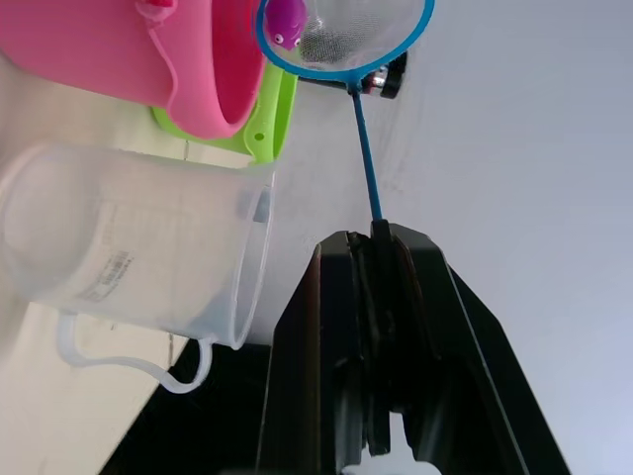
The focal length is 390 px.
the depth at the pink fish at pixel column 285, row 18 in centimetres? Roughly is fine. 15 centimeters
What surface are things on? The objects are on a plain, pale surface.
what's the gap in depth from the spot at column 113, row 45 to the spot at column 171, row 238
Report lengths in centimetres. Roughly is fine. 5 centimeters
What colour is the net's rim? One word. Blue
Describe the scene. A black gripper holds the handle of a small blue-rimmed net with a purplish-pink toy in it. To the left are a clear plastic cup with a handle, a pink container and a bright green item. The background is pale and plain.
